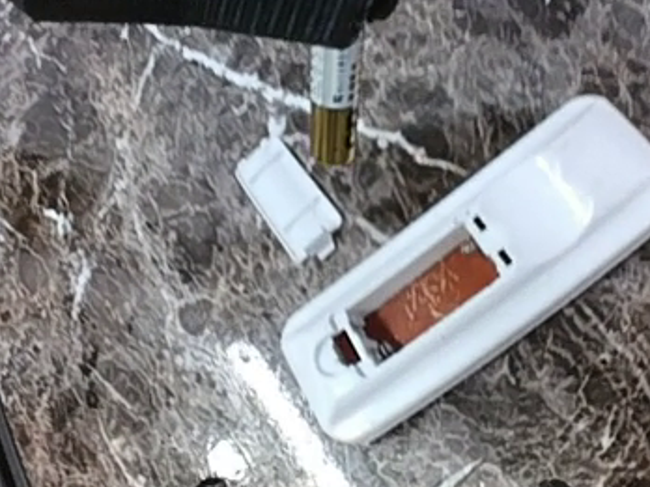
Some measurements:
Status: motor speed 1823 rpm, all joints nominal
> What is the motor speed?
1823 rpm
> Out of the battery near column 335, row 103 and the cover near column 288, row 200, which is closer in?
The battery.
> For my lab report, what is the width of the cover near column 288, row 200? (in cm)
2.5 cm.
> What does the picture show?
A white device lies open on a marbled brown-grey surface, with its small cover beside it and a battery near a dark gripper at the top.
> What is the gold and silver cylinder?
It is a battery.
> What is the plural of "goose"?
Geese
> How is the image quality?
Slightly blurry, with bright glare
